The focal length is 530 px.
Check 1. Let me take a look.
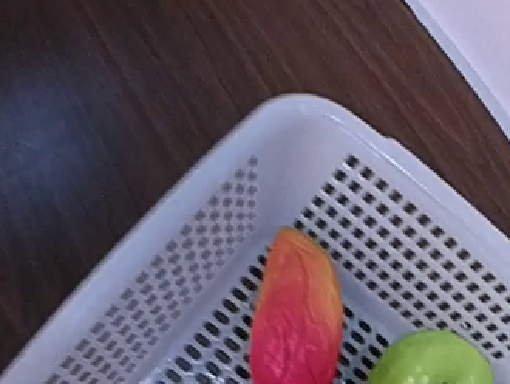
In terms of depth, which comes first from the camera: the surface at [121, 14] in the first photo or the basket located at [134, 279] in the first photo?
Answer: the basket located at [134, 279] in the first photo
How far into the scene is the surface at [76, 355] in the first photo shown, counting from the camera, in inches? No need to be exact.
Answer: 8 inches
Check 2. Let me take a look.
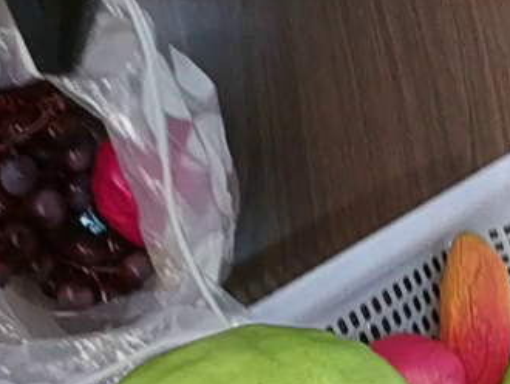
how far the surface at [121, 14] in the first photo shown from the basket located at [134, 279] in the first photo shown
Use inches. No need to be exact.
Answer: 10 inches
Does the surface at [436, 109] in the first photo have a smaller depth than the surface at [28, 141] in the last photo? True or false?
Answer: false
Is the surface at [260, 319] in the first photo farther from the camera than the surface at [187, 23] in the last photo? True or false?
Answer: false
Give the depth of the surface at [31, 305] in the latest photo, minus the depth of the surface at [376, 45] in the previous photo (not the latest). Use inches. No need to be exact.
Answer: -7 inches
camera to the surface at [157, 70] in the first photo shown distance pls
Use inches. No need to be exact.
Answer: 15 inches
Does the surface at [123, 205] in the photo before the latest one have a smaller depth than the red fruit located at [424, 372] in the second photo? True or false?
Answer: false
